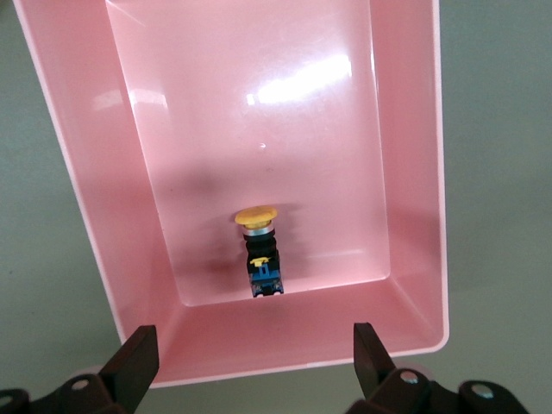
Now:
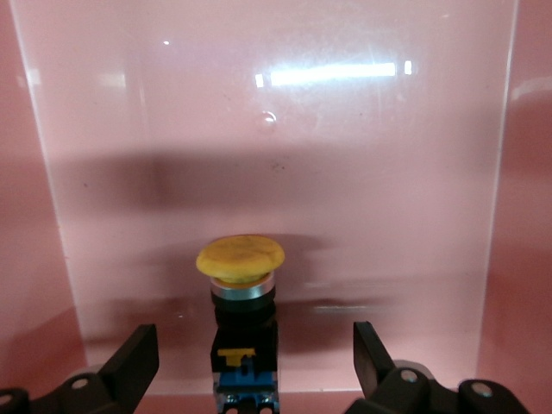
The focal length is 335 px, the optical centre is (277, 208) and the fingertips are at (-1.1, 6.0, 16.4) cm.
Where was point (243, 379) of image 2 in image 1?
[264, 275]
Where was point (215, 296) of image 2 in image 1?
[245, 235]
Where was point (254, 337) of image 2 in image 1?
[267, 254]
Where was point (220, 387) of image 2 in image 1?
[252, 281]
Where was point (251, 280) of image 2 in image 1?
[262, 225]
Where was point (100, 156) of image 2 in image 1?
[177, 173]
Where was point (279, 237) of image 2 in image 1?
[274, 205]
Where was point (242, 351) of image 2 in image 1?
[262, 258]
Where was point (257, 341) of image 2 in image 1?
[268, 255]
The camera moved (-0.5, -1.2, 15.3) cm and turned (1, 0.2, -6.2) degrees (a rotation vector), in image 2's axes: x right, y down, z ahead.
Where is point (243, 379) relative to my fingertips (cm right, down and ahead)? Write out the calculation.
Match in image 1: (264, 275)
Lens distortion: small
Corrected for the turn = (264, 275) rotated by (-1, -0.2, 6.2) degrees = (255, 279)
Disparity in y = 279 - 379 = -100 px
Pixels from centre = 279 - 208 = 71 px
Depth = (focal length * move down - pixels from centre * move ahead) / disparity = (335 * (-1.2) - 71 * 15.3) / (-100) = (-402 - 1086.3) / (-100) = -1488.3 / (-100) = 14.9 cm
Right of the camera = (x - centre x) * depth / focal length = (243 - 277) * 14.9 / 335 = -1.5 cm
Down from the camera = (y - centre y) * depth / focal length = (379 - 208) * 14.9 / 335 = 7.6 cm
Offset = (right, down, depth) - fingertips = (-1.5, 7.6, 14.9) - (-1.1, 6.0, 16.4) = (-0.4, 1.6, -1.5) cm
Between the fingers? maybe
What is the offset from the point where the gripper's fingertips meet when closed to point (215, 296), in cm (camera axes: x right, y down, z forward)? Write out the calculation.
Match in image 1: (245, 235)
Lens distortion: small
Corrected for the turn = (245, 235) rotated by (-1, -0.2, 6.2) degrees = (241, 237)
Disparity in y = 237 - 296 = -59 px
Pixels from centre = 237 - 208 = 29 px
Depth = (focal length * move down - pixels from centre * move ahead) / disparity = (335 * (-1.2) - 29 * 15.3) / (-59) = (-402 - 443.7) / (-59) = -845.7 / (-59) = 14.3 cm
Right of the camera = (x - centre x) * depth / focal length = (215 - 277) * 14.3 / 335 = -2.6 cm
Down from the camera = (y - centre y) * depth / focal length = (296 - 208) * 14.3 / 335 = 3.8 cm
Offset = (right, down, depth) - fingertips = (-2.6, 3.8, 14.3) - (-1.1, 6.0, 16.4) = (-1.5, -2.2, -2.1) cm
Between the fingers? no
